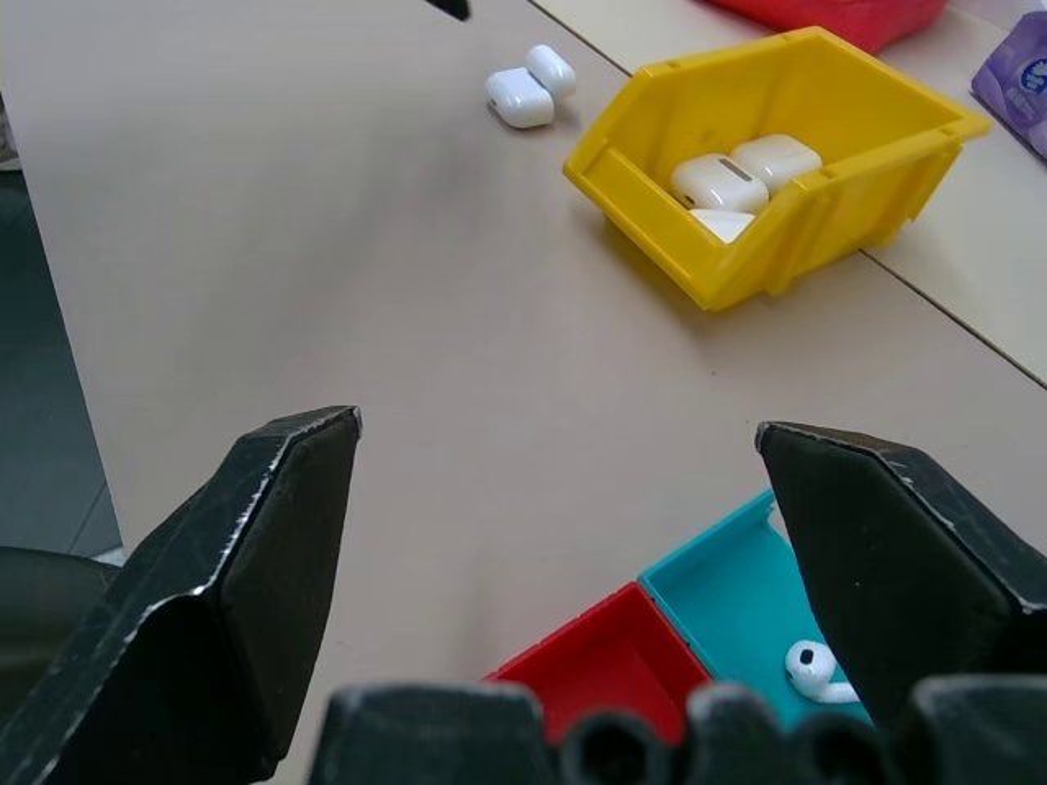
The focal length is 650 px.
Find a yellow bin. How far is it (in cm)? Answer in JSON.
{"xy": [871, 195], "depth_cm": 29.5}
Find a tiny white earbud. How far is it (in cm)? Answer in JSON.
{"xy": [808, 661], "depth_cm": 19.9}
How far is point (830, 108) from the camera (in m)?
0.360
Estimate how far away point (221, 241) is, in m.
0.307
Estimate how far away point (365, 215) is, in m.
0.330
